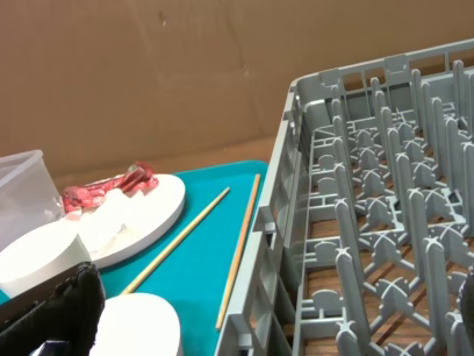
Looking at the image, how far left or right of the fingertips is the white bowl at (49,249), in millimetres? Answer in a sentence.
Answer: The lateral shift required before the jaws line up with the white bowl at (49,249) is 207 millimetres to the left.
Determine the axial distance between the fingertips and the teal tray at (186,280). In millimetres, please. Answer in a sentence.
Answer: For the fingertips to be even with the teal tray, the arm must advance 216 millimetres.
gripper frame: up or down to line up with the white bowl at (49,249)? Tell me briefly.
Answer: Go down.
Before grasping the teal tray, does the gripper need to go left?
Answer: yes
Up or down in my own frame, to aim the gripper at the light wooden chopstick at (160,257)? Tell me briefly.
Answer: Move the gripper down.
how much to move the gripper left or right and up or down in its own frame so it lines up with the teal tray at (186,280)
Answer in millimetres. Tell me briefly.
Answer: Move 96 millimetres to the left and 211 millimetres down.
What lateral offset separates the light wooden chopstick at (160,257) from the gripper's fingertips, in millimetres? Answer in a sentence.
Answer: Compared with the fingertips, the light wooden chopstick at (160,257) sits off to the side by 133 millimetres to the left.
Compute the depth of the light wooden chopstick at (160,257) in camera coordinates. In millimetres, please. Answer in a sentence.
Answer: Along the camera's viewing axis, the light wooden chopstick at (160,257) is 414 millimetres out.
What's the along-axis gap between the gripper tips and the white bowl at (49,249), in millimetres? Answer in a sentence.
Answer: The along-axis distance from the fingertips to the white bowl at (49,249) works out to 192 millimetres.
